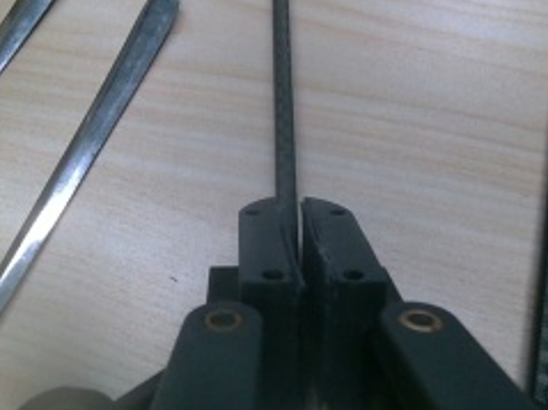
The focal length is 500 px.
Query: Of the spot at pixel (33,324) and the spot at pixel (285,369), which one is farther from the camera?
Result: spot at pixel (33,324)
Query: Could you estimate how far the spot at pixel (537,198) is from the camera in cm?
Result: 12.6
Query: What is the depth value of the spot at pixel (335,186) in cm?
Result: 12.6
